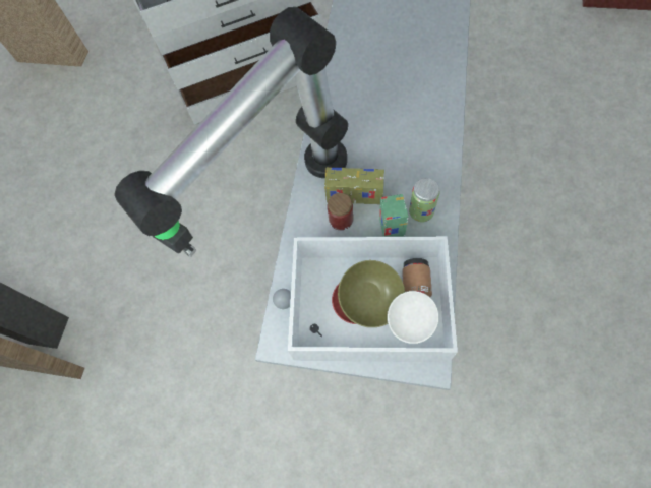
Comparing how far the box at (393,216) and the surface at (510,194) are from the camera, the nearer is the box at (393,216).
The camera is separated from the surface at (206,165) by 1.08 meters.
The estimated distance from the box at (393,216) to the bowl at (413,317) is 0.27 meters.
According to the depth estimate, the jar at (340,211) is 1.33 meters from the camera.
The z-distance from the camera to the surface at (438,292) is 1.32 meters.
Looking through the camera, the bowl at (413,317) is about 1.20 meters away.
